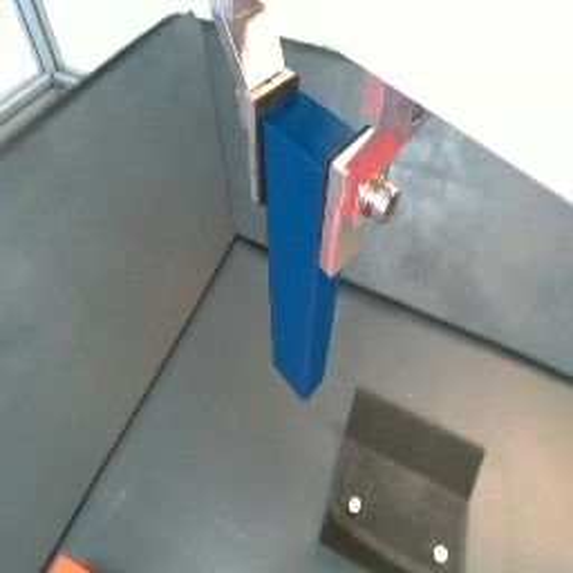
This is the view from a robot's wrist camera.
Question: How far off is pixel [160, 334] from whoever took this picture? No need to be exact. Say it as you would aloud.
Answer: Fifteen inches.

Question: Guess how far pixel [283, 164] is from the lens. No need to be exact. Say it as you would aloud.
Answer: Five inches.

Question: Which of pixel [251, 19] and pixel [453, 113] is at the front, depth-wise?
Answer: Pixel [453, 113].

